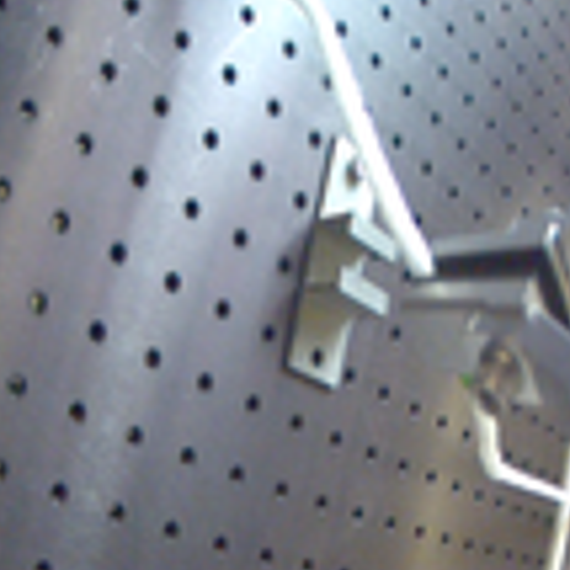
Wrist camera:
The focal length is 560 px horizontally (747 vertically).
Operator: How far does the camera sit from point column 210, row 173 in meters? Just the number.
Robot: 0.232
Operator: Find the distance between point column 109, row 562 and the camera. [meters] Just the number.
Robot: 0.205
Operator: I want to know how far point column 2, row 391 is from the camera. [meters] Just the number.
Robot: 0.185
